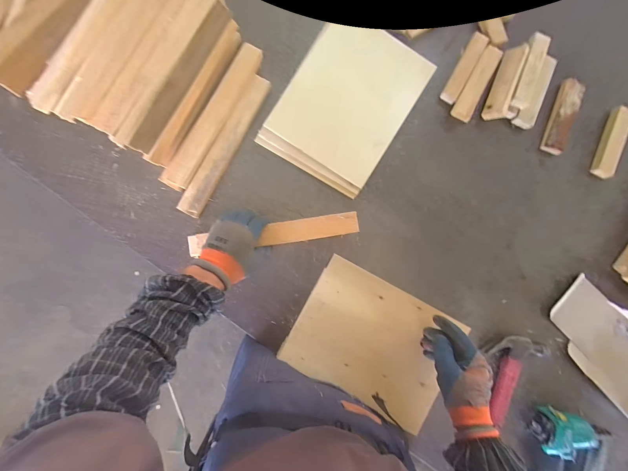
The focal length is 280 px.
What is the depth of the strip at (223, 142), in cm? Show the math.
Opposite edges: (264, 79), (186, 214)
Real span ≈ 30.4 cm
Apparent span = √((264 - 186)² + (214 - 79)²) = 156 px
Depth = focal length · real span / apparent span = 280 · 30.4 / 156 = 54.6 cm
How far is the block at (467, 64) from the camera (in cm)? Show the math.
Opposite edges: (483, 34), (444, 102)
Real span ≈ 16.2 cm
Apparent span = √((483 - 444)² + (102 - 34)²) = 78 px
Depth = focal length · real span / apparent span = 280 · 16.2 / 78 = 58.2 cm
